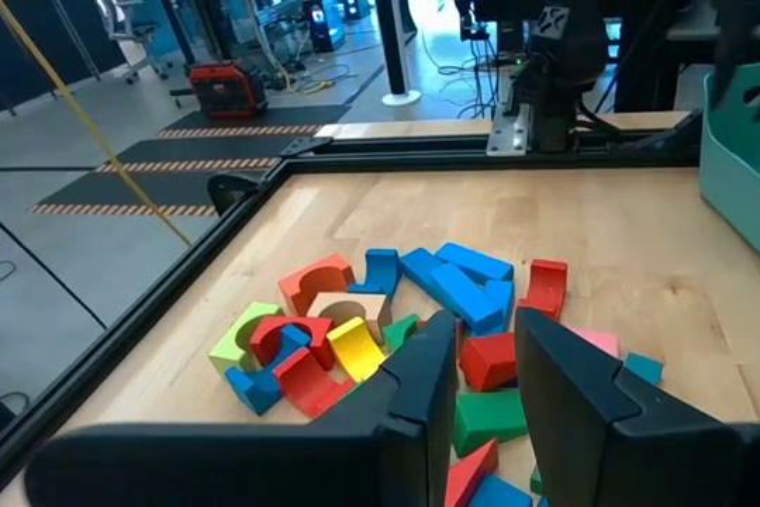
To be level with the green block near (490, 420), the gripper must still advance 140mm.
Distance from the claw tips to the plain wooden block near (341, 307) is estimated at 284mm.
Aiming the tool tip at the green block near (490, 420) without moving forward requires 19mm right and 139mm down.
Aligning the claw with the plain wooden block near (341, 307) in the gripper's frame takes 95mm left and 111mm down.
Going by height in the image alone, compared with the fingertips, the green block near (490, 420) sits lower.
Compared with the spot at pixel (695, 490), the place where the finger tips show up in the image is higher.
